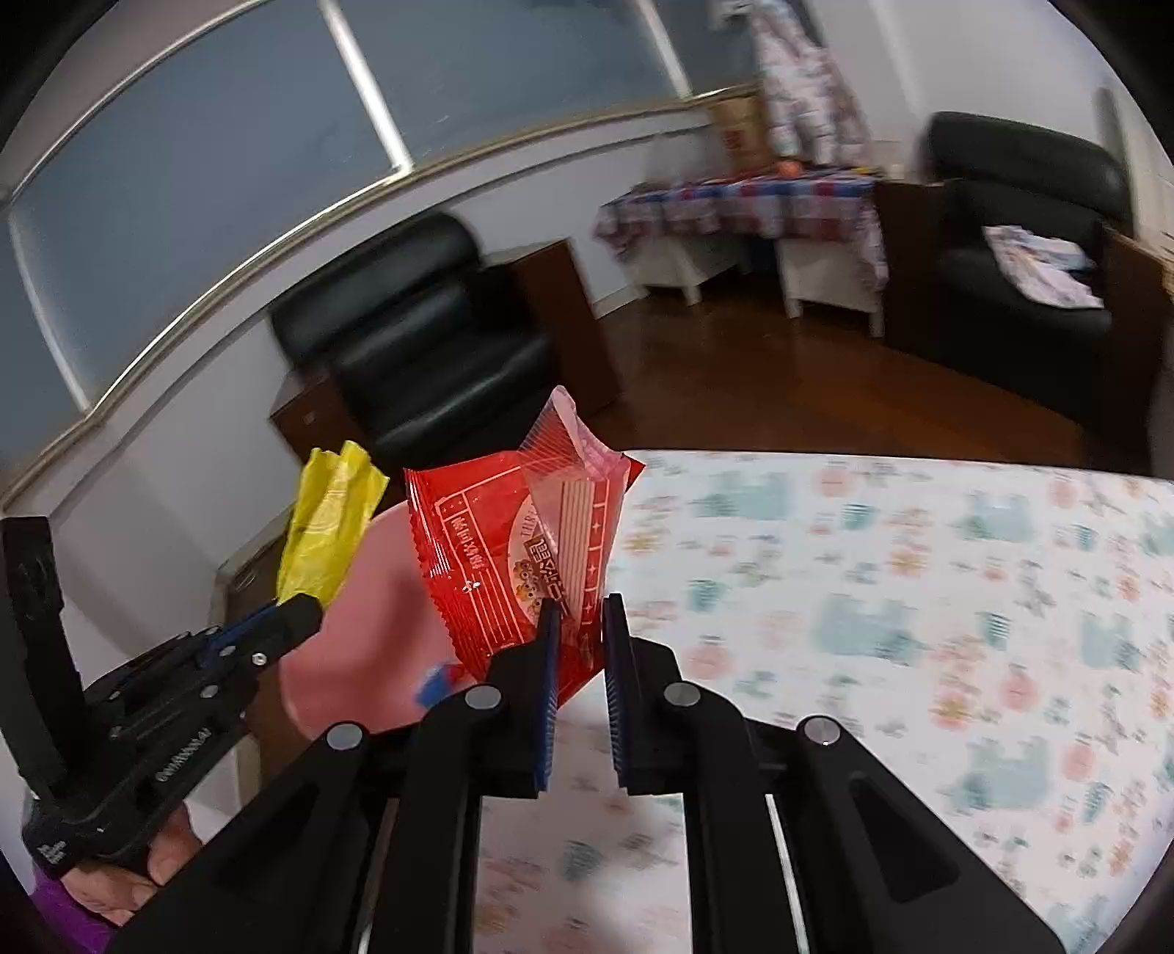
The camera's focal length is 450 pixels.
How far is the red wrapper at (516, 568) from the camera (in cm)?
14.0
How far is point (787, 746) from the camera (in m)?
0.065
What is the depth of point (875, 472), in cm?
25.9
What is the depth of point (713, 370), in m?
1.403
